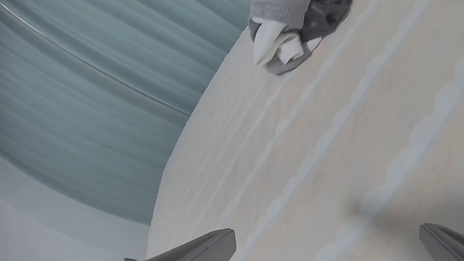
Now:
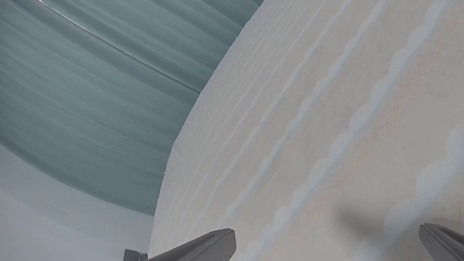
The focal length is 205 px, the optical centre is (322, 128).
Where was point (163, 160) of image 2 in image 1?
[157, 175]
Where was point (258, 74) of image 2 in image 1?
[212, 148]
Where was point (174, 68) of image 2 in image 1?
[164, 92]
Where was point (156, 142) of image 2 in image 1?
[150, 160]
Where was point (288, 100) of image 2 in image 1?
[217, 203]
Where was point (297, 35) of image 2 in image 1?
[234, 126]
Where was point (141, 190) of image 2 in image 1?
[138, 203]
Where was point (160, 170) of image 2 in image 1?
[155, 184]
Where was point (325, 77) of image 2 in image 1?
[233, 201]
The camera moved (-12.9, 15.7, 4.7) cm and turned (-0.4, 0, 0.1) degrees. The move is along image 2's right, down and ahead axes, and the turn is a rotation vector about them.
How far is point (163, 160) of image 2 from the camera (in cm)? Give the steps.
In image 1: (157, 175)
Lens distortion: too large to triangulate
Estimated depth ≈ 156.4 cm
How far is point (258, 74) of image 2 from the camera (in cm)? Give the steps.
In image 1: (212, 148)
Lens distortion: too large to triangulate
Estimated depth ≈ 40.6 cm
